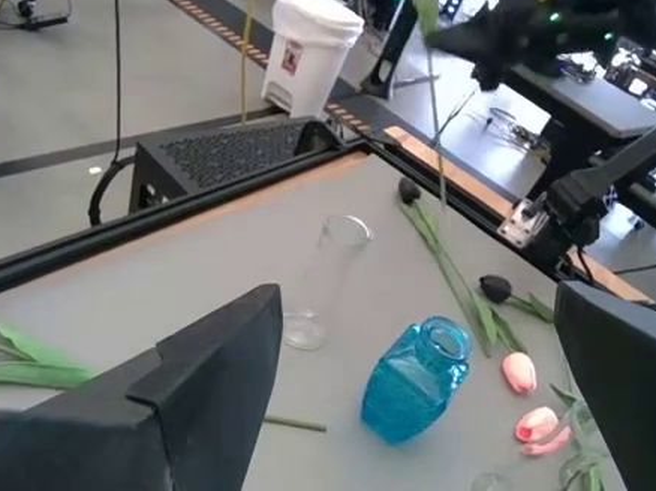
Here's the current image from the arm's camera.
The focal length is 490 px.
If the blue vase at (421, 370) were nudged slightly to the left from the camera's view, would the blue vase at (421, 370) and the green leaf at (45, 355) end up further apart or closer together? -> Closer together.
For an arm entering from the left edge of the camera's view, which of the blue vase at (421, 370) or the green leaf at (45, 355) is first in line? -> The green leaf.
